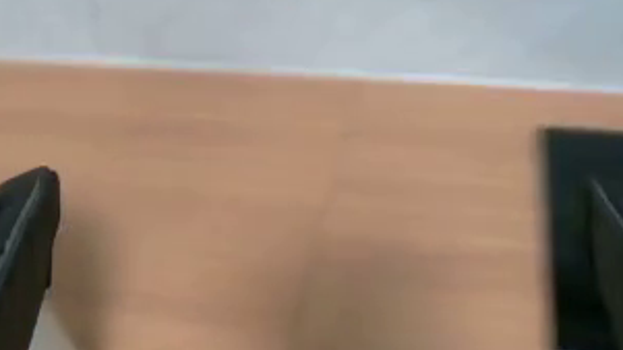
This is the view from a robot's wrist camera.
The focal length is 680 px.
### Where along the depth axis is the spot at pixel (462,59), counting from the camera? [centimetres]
About 69.1cm from the camera.

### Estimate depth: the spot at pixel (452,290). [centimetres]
Its depth is about 56.8cm.

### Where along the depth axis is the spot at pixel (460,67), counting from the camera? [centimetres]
69.6cm, roughly.

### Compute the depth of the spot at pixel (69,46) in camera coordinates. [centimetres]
Roughly 78.0cm from the viewpoint.

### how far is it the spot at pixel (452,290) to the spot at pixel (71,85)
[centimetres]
I'd say 50.8cm.

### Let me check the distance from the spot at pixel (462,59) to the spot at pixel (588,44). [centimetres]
Approximately 11.5cm.

